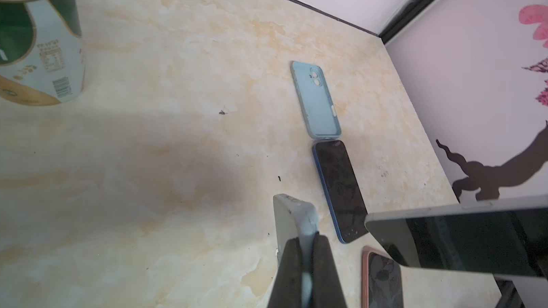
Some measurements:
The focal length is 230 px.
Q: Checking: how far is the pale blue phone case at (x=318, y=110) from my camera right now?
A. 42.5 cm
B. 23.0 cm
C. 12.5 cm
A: A
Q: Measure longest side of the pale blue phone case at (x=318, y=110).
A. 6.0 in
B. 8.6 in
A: A
